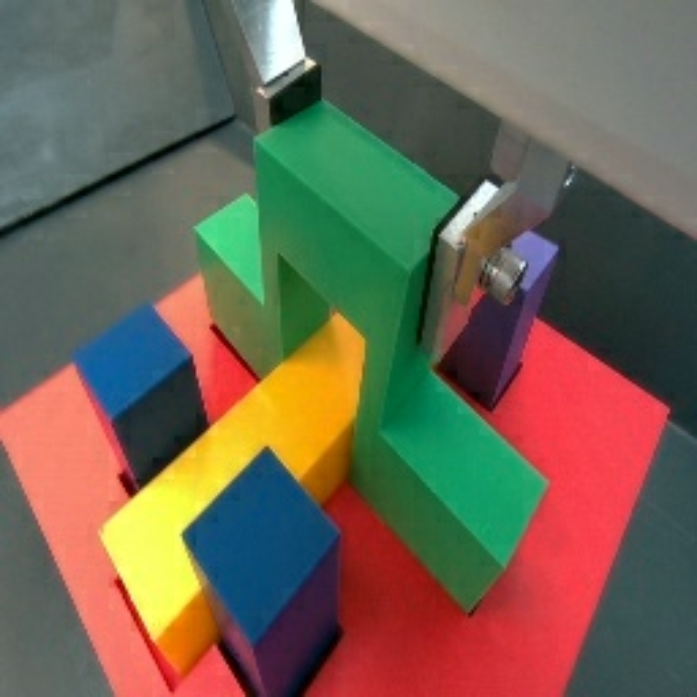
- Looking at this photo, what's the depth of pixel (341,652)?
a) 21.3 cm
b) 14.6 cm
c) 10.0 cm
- b)
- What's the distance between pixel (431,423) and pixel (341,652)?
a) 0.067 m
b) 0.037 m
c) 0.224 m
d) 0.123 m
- a)
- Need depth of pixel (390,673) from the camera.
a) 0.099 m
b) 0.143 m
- b)
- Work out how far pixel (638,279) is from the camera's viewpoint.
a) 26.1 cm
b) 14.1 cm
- a)
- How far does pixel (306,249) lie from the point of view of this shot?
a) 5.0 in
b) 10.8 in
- a)
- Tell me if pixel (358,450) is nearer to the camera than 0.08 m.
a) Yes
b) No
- b)
